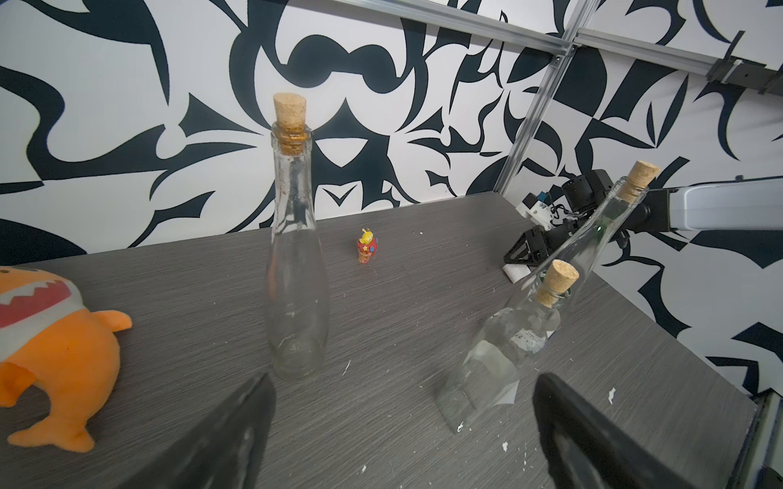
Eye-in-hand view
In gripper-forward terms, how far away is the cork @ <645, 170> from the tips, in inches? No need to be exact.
Around 8 in to go.

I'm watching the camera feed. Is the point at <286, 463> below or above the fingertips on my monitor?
The point at <286, 463> appears below the fingertips in the photo.

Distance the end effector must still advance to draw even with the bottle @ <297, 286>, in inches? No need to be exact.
Roughly 6 in.

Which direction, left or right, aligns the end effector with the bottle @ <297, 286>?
Left, judging by the image.

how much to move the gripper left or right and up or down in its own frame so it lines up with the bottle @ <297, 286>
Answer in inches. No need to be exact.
You'd move 4 in to the left and 3 in down.

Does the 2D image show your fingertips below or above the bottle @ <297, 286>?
In the 2D image, the fingertips are below the bottle @ <297, 286>.

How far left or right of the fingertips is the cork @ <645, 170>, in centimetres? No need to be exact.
Around 24 cm to the right.

